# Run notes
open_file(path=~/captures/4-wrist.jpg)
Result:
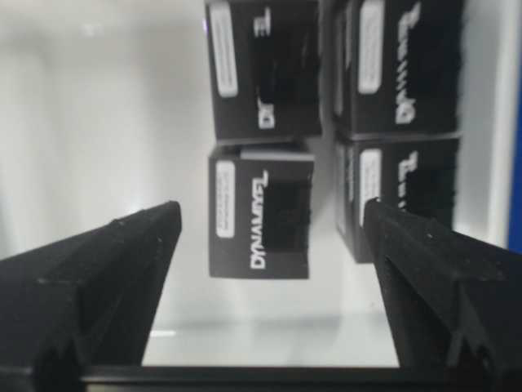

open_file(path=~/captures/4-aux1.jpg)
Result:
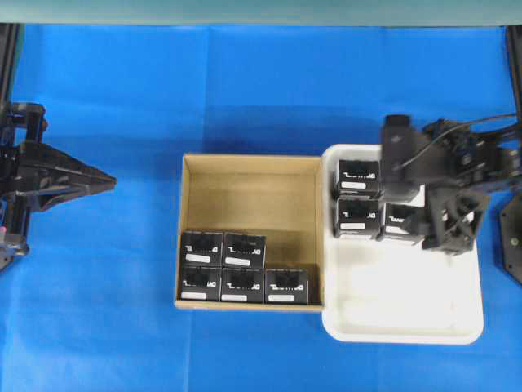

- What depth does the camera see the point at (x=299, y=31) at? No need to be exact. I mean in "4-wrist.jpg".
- About 22 cm
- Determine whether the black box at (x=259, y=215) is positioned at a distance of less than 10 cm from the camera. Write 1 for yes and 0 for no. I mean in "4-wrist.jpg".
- 0
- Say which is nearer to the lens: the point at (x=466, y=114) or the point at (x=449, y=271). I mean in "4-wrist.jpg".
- The point at (x=449, y=271)
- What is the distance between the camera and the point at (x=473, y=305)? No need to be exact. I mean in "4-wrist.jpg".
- About 9 cm
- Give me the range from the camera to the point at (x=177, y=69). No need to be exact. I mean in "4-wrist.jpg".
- About 27 cm
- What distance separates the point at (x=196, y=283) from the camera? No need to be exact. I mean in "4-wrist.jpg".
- About 31 cm
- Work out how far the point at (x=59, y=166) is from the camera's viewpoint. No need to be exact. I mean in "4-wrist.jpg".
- About 29 cm
